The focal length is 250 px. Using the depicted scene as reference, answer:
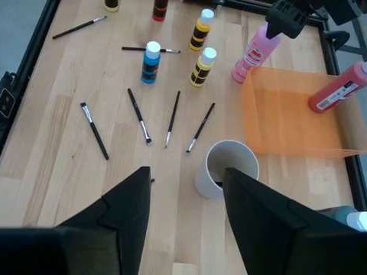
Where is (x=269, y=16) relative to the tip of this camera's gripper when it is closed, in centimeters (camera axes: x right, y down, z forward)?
(12.5, -19.8, 26.6)

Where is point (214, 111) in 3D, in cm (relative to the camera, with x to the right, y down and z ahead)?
(6.8, -5.9, 56.5)

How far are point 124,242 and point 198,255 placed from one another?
420mm

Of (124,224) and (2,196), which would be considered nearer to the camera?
(124,224)

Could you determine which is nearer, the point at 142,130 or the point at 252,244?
the point at 252,244

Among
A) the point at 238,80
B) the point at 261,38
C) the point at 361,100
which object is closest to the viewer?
the point at 261,38

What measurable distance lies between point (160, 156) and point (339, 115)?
45.4cm

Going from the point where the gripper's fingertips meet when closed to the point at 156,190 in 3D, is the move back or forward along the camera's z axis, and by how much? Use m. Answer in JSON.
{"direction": "forward", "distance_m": 0.357}

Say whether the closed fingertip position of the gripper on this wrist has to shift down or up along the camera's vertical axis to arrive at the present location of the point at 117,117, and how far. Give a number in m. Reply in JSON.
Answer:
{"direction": "up", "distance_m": 0.060}

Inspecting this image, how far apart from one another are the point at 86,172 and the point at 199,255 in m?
0.252

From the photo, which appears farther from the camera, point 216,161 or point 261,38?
point 261,38

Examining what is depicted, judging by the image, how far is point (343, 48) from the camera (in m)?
2.125

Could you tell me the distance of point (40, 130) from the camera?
0.459 m

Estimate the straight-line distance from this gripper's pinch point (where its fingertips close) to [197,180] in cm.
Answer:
34.9

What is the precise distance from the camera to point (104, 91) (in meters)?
0.520

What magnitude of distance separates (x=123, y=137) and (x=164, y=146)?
8.5 centimetres

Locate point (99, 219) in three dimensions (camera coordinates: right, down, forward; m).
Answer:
(-0.021, 0.021, 0.061)

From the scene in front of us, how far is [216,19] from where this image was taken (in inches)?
26.74

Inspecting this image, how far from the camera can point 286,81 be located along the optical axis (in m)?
0.603

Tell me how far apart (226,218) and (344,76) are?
380 mm

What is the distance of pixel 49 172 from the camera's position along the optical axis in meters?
0.434

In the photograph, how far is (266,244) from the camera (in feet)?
0.240

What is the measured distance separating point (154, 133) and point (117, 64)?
0.186 metres

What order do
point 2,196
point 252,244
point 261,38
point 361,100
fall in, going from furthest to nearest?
point 361,100
point 261,38
point 2,196
point 252,244

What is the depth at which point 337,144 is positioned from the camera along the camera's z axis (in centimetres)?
60.5

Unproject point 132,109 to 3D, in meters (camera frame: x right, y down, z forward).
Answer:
(-0.108, -0.061, 0.519)

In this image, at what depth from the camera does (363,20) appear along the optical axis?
233.7cm
